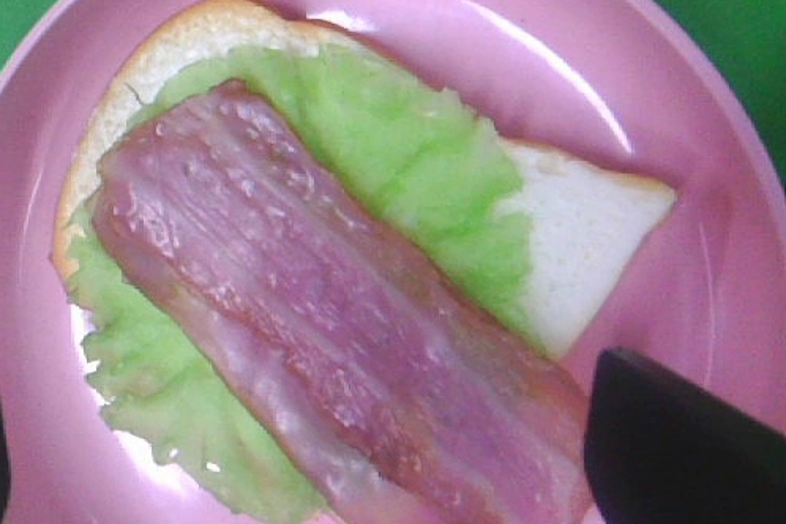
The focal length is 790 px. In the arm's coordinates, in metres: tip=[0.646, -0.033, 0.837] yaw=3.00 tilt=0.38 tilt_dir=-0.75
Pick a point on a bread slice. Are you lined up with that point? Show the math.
Bread slice: at (591, 213)
Going straight down, the gripper lands at: (364, 307)
Offset right in the picture ≈ 0.049 m
Offset up in the picture ≈ 0.024 m
Picture right, in the arm's axes = (cos(yaw), sin(yaw)) = (cos(3.00), sin(3.00)) = (-0.990, 0.141)
Picture up, in the arm's axes = (-sin(yaw), cos(yaw)) = (-0.141, -0.990)
Move = offset right · picture right + offset up · picture up = 0.049 · (-0.990, 0.141) + 0.024 · (-0.141, -0.990) = (-0.052, -0.017) m
Target = tip + move = (0.646, -0.033) + (-0.052, -0.017) = (0.594, -0.050) m
Length of the move = √((-0.052)² + (-0.017)²) = 0.055 m
Lined up (within 0.02 m)? 0.055 ≥ 0.02, so no
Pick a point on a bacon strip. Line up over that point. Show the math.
Bacon strip: at (306, 300)
Going straight down, the gripper lands at: (364, 307)
Offset right in the picture ≈ -0.013 m
Offset up in the picture ≈ 0.001 m
Picture right, in the arm's axes = (cos(yaw), sin(yaw)) = (cos(3.00), sin(3.00)) = (-0.990, 0.141)
Picture up, in the arm's axes = (-sin(yaw), cos(yaw)) = (-0.141, -0.990)
Move = offset right · picture right + offset up · picture up = -0.013 · (-0.990, 0.141) + 0.001 · (-0.141, -0.990) = (0.013, -0.003) m
Target = tip + move = (0.646, -0.033) + (0.013, -0.003) = (0.659, -0.036) m
Length of the move = √(0.013² + (-0.003)²) = 0.013 m
Lined up before moving (within 0.02 m)? 0.013 < 0.02, so yes
